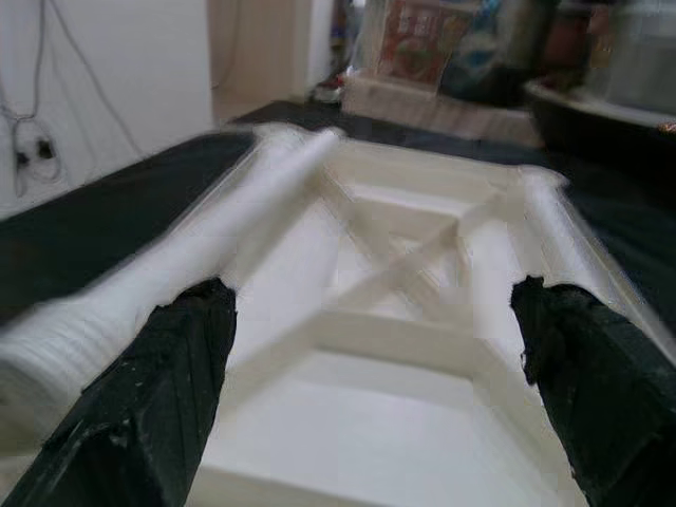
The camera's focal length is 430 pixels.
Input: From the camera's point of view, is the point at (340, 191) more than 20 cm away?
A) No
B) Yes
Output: B)
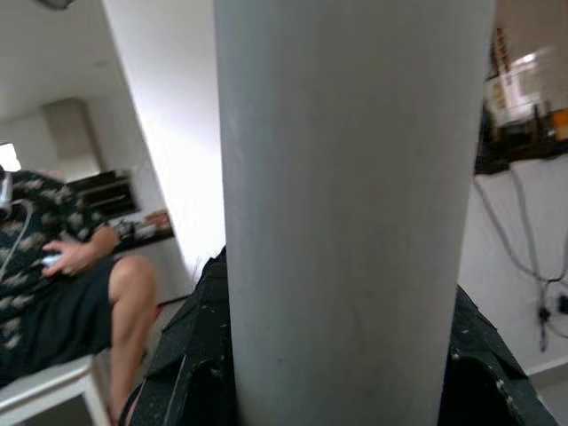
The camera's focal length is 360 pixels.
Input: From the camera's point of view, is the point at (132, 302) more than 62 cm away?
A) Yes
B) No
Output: A)
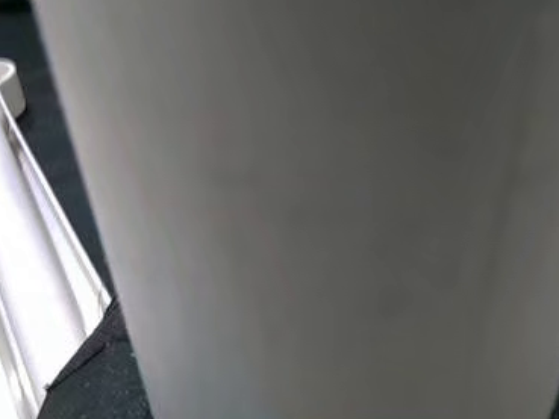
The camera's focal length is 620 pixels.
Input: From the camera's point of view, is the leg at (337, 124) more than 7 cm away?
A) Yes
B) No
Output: B)
